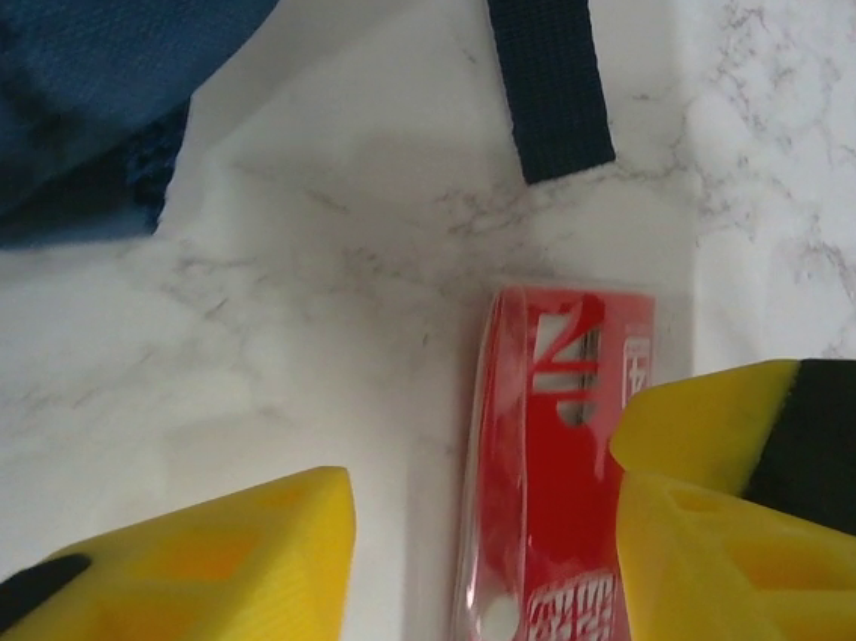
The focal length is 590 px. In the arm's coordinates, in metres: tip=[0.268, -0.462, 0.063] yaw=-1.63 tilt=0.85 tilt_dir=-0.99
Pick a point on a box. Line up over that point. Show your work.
Box: at (551, 471)
Going straight down, the gripper lands at: (344, 441)
Offset right in the picture: about 0.056 m
Offset up in the picture: about -0.016 m
Picture right, in the arm's axes = (cos(yaw), sin(yaw)) = (cos(-1.63), sin(-1.63)) = (-0.059, -0.998)
Picture up, in the arm's axes = (-sin(yaw), cos(yaw)) = (0.998, -0.059)
Move = offset right * picture right + offset up * picture up = 0.056 * (-0.059, -0.998) + (-0.016) * (0.998, -0.059) = (-0.019, -0.055) m
Target = tip + move = (0.268, -0.462) + (-0.019, -0.055) = (0.249, -0.517) m
Distance to move = sqrt((-0.019)^2 + (-0.055)^2) = 0.058 m
Lined up before the move (within 0.02 m)? 0.058 >= 0.02, so no
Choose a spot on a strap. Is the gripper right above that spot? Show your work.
Strap: at (547, 64)
Going straight down, the gripper lands at: (344, 441)
Offset right in the picture: about 0.048 m
Offset up in the picture: about 0.090 m
Picture right, in the arm's axes = (cos(yaw), sin(yaw)) = (cos(-1.63), sin(-1.63)) = (-0.059, -0.998)
Picture up, in the arm's axes = (-sin(yaw), cos(yaw)) = (0.998, -0.059)
Move = offset right * picture right + offset up * picture up = 0.048 * (-0.059, -0.998) + 0.090 * (0.998, -0.059) = (0.087, -0.053) m
Target = tip + move = (0.268, -0.462) + (0.087, -0.053) = (0.355, -0.515) m
Distance to move = sqrt(0.087^2 + (-0.053)^2) = 0.102 m
Lined up (within 0.02 m)? 0.102 >= 0.02, so no
